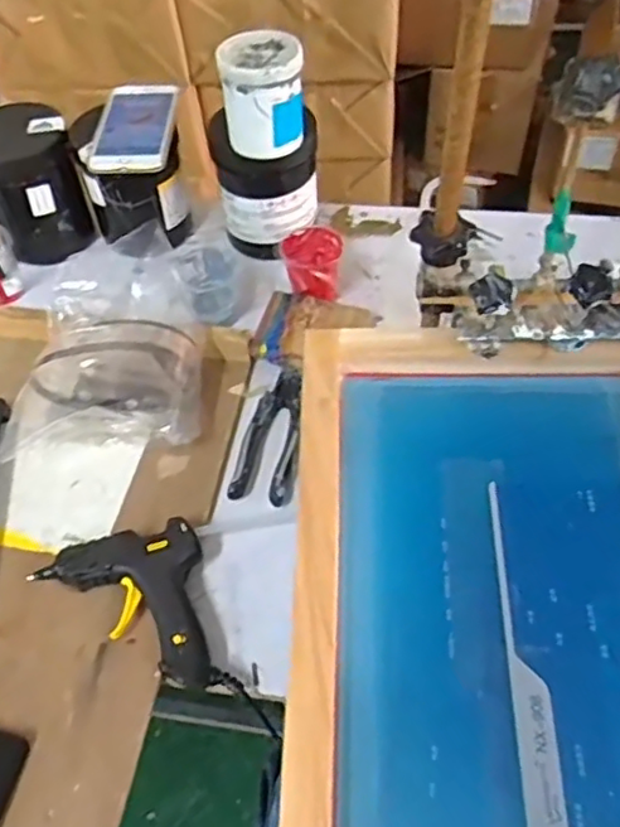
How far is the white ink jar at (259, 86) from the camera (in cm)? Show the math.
Edge pixels: (259, 29), (259, 160)
True span: about 13.1 cm
Apparent span = 160 - 29 = 131 px
Focal length: about 730 px
Distance from the camera = focal length * true span / apparent span = 730 * 13.1 / 131 = 73.0 cm
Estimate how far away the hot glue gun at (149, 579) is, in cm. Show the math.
Edge pixels: (41, 568), (209, 685)
True span: about 16.6 cm
Apparent span = sqrt((209 - 41)^2 + (685 - 568)^2) = 205 px
Distance from the camera = focal length * true span / apparent span = 730 * 16.6 / 205 = 59.1 cm
